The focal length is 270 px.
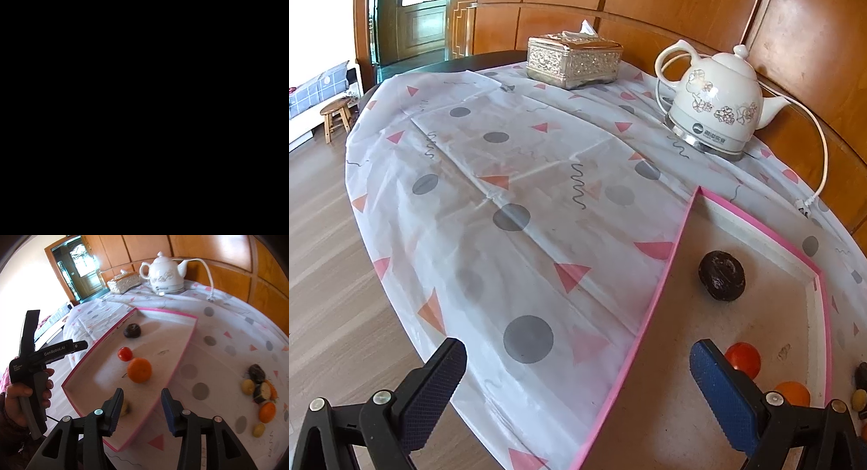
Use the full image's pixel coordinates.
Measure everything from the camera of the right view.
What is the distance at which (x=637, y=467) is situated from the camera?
0.10 m

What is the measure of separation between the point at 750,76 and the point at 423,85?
1.779 ft

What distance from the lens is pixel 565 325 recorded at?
6.25 inches

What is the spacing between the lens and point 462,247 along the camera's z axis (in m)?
0.18

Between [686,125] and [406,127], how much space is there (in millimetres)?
407

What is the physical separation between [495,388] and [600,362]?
6.5 centimetres

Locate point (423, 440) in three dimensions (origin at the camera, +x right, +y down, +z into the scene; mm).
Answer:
(-49, 63, 55)

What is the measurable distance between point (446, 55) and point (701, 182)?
272.0 centimetres

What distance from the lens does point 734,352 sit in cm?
14.2

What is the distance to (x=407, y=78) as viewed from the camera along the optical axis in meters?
0.35

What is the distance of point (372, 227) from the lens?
0.650 ft

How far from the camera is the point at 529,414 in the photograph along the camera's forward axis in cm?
12.7

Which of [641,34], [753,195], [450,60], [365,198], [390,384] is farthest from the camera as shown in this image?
[450,60]

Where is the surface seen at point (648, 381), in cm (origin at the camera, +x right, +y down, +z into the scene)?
(4.3, 8.7, 14.0)

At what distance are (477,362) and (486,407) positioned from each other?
0.03 metres

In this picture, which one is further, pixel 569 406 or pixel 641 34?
pixel 641 34

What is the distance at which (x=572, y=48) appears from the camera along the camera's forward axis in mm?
383

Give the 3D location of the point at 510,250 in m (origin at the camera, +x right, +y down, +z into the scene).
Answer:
(-0.048, 0.011, 0.188)

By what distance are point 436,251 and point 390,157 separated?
165 millimetres

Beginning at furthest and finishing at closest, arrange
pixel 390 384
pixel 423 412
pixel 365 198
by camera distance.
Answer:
pixel 365 198, pixel 390 384, pixel 423 412

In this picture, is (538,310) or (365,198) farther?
(365,198)

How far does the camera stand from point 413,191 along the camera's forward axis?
0.707 feet

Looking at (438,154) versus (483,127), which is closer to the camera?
(438,154)
